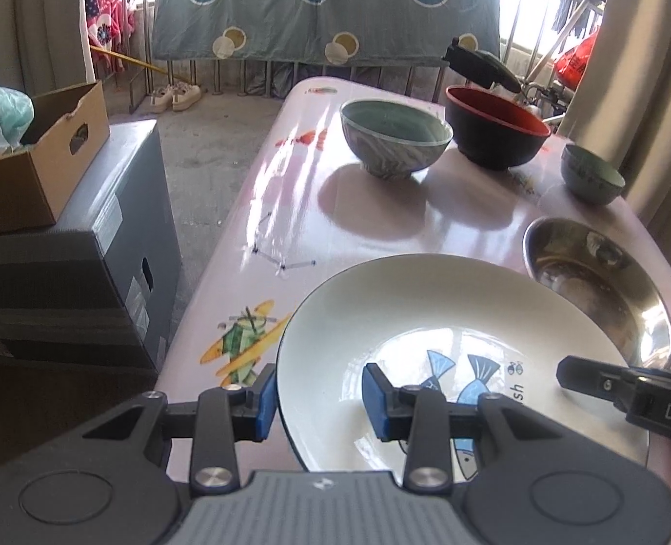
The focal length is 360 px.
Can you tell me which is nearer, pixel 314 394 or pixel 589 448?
pixel 589 448

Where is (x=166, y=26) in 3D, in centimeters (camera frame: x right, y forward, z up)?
(-95.3, 158.2, 144.1)

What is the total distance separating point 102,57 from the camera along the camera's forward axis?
1.666 meters

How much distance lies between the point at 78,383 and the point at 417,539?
0.857 m

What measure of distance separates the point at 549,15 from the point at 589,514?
2.093 m

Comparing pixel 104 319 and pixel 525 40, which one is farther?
pixel 525 40

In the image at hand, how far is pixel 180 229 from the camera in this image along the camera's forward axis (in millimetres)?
1029

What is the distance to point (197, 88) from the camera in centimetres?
173.8

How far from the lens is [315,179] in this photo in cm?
37.0

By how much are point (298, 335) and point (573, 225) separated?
1.044 ft

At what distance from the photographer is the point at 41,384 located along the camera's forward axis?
612mm

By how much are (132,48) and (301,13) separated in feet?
3.903

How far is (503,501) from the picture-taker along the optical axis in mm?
48

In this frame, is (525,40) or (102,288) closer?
(102,288)

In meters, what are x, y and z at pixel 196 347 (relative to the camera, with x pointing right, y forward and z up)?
(-0.090, 0.222, -0.049)

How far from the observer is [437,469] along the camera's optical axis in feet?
0.200

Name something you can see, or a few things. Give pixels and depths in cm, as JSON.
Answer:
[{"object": "white plate", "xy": [441, 305], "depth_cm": 20.8}, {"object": "cardboard box", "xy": [26, 173], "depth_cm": 34.7}, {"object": "grey crate", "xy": [75, 271], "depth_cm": 44.4}, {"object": "pink table", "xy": [299, 207], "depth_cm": 33.4}]

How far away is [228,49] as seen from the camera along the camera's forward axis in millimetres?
1673
